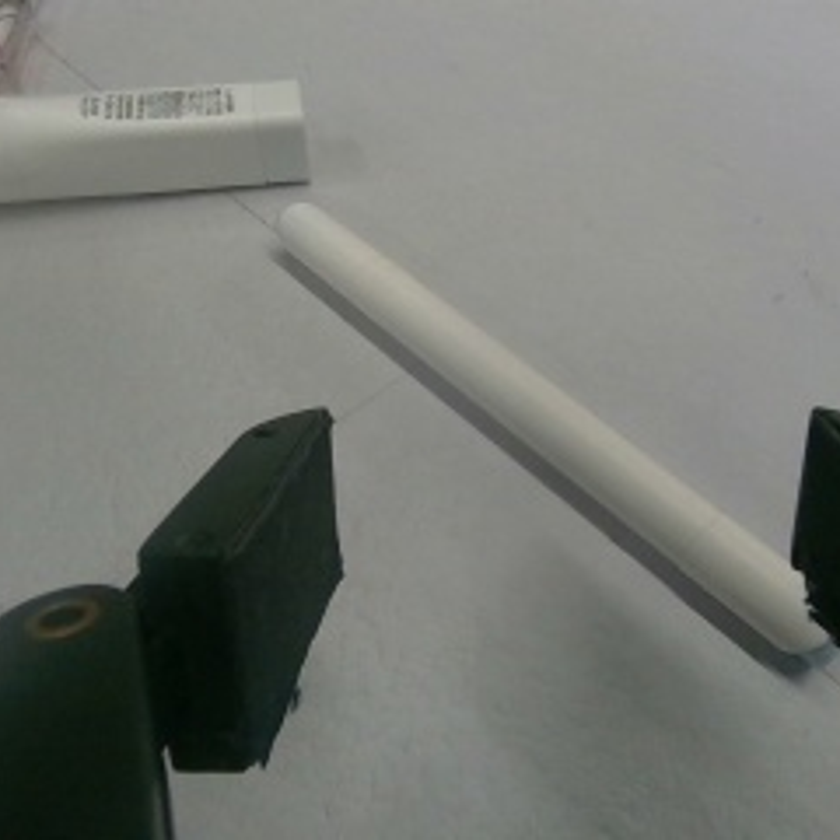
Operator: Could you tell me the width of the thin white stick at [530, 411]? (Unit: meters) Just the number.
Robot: 0.012
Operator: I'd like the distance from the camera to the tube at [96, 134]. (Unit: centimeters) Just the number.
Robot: 17.6
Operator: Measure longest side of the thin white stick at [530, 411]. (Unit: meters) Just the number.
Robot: 0.143
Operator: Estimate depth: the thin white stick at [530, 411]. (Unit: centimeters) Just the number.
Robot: 15.0
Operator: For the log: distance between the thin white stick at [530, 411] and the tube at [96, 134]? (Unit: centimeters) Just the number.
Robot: 12.2
